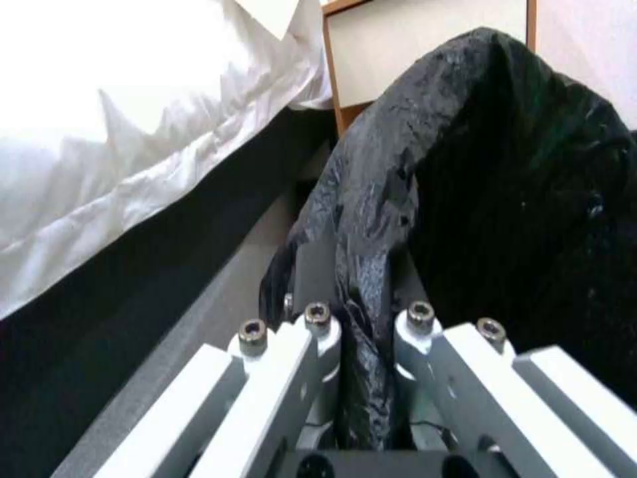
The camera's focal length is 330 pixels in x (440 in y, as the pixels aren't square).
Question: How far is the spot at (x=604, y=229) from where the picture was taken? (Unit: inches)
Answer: Approximately 6.8 in

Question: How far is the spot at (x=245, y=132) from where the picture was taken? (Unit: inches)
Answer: Approximately 19.0 in

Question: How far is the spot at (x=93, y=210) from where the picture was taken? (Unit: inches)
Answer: Approximately 10.7 in

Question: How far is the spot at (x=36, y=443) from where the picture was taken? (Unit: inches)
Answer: Approximately 10.3 in

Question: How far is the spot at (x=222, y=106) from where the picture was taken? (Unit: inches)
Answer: Approximately 17.0 in

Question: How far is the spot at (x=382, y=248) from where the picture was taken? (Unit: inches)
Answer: Approximately 4.2 in

